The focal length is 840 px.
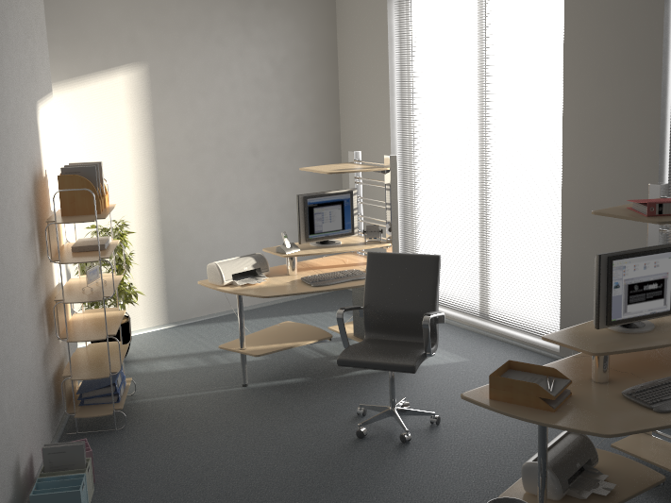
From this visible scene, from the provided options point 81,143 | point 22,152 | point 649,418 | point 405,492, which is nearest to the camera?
point 649,418

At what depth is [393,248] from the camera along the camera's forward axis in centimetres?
646

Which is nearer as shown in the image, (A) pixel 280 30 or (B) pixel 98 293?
(B) pixel 98 293

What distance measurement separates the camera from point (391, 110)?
758cm

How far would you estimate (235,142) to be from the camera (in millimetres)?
7632

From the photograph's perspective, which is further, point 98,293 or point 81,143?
point 81,143

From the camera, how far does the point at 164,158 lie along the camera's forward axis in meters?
7.27

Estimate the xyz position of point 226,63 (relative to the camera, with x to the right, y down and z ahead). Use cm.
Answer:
(-98, -168, 745)

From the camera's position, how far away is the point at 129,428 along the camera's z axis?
5.44m

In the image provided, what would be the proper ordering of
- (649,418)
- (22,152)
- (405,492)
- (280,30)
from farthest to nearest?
(280,30) > (22,152) > (405,492) > (649,418)

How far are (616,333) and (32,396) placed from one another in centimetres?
322

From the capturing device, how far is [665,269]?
417cm

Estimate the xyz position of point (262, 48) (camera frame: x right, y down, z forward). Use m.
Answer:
(-0.67, -1.86, 7.63)

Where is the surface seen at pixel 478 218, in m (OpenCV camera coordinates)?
(1.22, -0.28, 7.07)

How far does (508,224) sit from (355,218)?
1301 mm

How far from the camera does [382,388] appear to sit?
593 centimetres

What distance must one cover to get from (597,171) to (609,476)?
2.46 metres

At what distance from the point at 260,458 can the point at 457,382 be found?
1678 mm

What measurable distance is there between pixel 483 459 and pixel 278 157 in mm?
3971

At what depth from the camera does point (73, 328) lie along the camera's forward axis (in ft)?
17.9

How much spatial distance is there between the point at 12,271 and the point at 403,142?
4.11 meters

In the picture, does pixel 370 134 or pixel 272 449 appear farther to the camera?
pixel 370 134

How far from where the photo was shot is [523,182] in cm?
646
